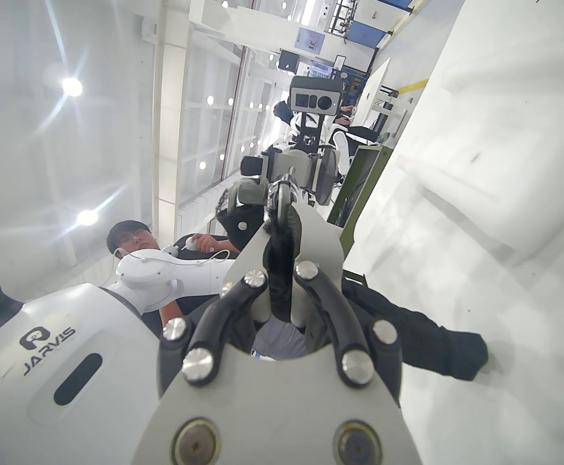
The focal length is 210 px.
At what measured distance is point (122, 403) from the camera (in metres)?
0.266

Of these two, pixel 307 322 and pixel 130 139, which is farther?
pixel 130 139

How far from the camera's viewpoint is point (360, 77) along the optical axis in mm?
4895

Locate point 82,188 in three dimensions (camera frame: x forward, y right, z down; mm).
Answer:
(2946, -2928, -513)

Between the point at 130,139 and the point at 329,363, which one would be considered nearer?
the point at 329,363

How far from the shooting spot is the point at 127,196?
3.716 metres

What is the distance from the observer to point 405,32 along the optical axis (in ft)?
11.984

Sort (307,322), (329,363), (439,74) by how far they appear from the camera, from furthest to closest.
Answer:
(439,74) → (307,322) → (329,363)

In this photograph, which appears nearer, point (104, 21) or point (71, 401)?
point (71, 401)

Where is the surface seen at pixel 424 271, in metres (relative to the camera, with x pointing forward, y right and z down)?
(0.283, 0.197, 0.066)

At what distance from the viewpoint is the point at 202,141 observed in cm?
484.6

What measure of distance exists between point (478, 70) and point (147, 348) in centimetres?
59.8

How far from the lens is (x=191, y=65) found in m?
3.793

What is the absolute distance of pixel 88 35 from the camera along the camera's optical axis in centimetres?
231.2

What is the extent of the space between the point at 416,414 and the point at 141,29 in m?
4.618

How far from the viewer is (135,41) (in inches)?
113.13

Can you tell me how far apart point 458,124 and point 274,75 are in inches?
253.74

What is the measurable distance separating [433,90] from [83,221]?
4355mm

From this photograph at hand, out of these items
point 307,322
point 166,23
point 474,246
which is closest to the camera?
point 307,322

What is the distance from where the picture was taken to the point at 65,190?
2.756 meters

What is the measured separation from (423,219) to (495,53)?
8.41 inches

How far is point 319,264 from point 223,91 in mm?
5869

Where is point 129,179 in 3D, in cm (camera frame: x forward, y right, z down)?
(363.3, -268.1, -76.4)
